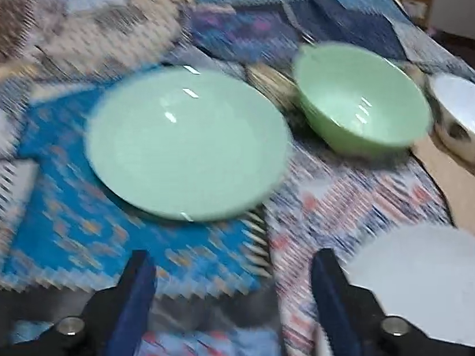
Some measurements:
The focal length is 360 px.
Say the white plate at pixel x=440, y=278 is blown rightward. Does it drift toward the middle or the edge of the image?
the edge
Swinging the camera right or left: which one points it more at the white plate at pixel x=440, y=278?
right
